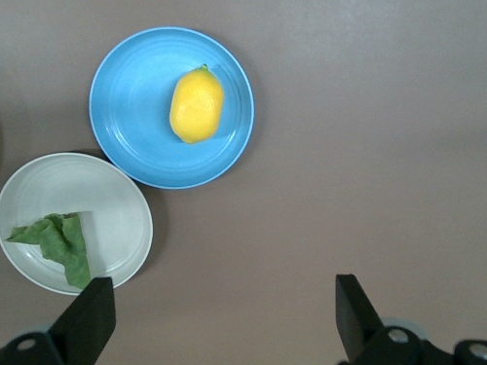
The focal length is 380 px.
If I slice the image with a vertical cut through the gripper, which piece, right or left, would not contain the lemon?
Right.

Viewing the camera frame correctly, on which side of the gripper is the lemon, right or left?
Left.

